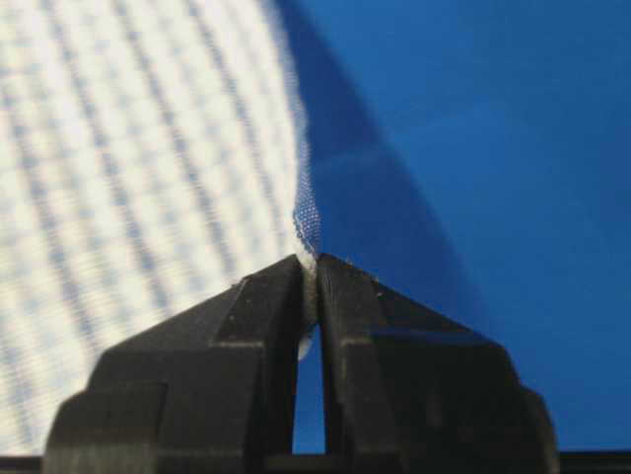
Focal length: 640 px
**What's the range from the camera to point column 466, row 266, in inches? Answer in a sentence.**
Measured from the camera, point column 466, row 266 is 8.9 inches away.

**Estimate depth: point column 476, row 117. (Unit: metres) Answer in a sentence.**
Point column 476, row 117 has a depth from the camera of 0.248 metres.

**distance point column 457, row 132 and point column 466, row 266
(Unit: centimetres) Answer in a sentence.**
Point column 457, row 132 and point column 466, row 266 sit about 5.4 centimetres from each other.

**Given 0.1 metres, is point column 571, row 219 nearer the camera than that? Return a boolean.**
false

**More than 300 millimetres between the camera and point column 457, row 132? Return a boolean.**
false

